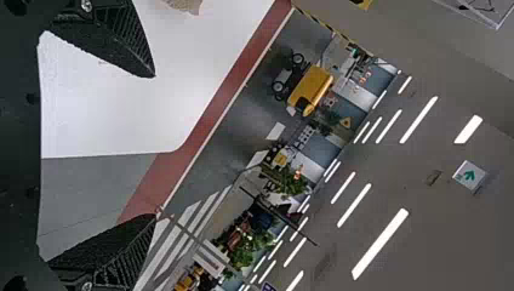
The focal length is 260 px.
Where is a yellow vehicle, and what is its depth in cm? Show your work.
Location: (314, 85)
Opposite edges: (298, 109), (324, 71)
Apparent size = sqrt((324 - 298)**2 + (109 - 71)**2) = 46 px
Real size ~ 69.9 cm
Distance = focal length * real size / apparent size = 260 * 69.9 / 46 = 395.1 cm
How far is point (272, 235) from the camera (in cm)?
1323.0
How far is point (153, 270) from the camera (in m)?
4.87
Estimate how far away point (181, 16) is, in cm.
37.0
